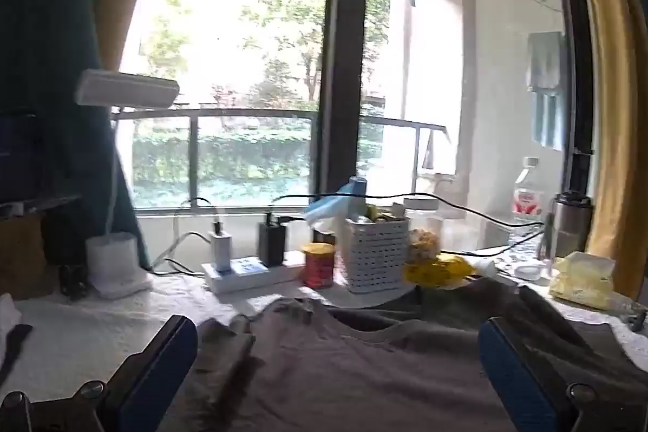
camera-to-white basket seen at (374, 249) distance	50 cm
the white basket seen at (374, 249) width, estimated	10 cm
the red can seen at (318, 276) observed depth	52 cm
